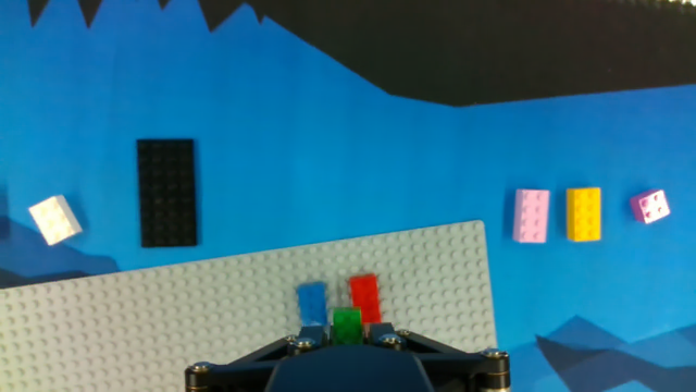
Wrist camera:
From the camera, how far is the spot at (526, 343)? 318 mm.
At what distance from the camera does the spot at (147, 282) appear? 299 mm.
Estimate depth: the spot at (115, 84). 288 mm.
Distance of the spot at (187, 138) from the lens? 294 mm.
